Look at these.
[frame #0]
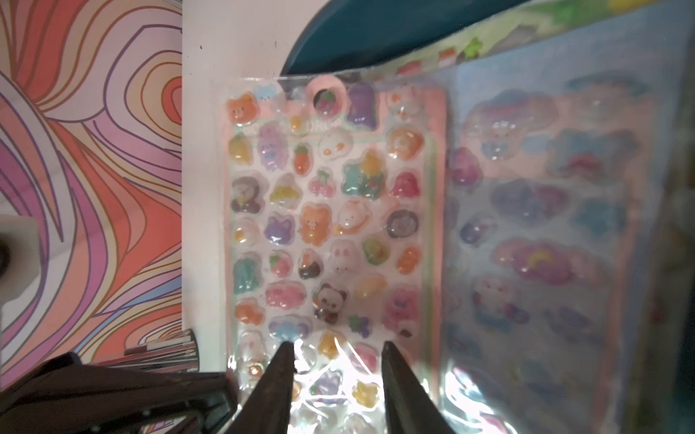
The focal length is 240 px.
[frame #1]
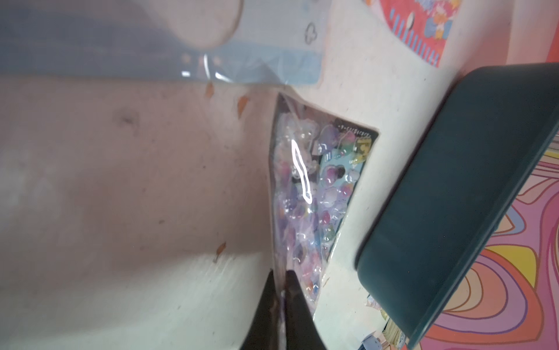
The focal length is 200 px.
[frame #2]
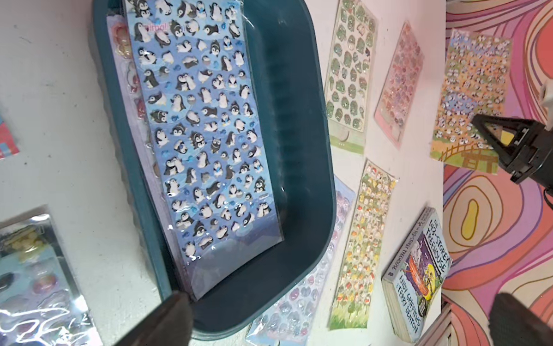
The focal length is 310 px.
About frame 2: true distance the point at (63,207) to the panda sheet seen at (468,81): 471 millimetres
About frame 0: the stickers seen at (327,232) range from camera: 110 millimetres
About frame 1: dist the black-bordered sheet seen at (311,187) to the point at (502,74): 177 millimetres
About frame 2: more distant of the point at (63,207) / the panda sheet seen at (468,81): the panda sheet seen at (468,81)
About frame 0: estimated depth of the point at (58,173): 406 millimetres
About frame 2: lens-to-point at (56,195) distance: 227 millimetres
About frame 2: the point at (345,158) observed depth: 415 millimetres
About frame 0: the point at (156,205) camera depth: 505 millimetres
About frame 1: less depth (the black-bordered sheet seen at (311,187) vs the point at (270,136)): the point at (270,136)
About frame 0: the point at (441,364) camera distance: 100 millimetres
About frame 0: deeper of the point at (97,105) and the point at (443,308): the point at (97,105)
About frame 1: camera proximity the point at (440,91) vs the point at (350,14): the point at (350,14)
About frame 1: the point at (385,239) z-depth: 175 millimetres
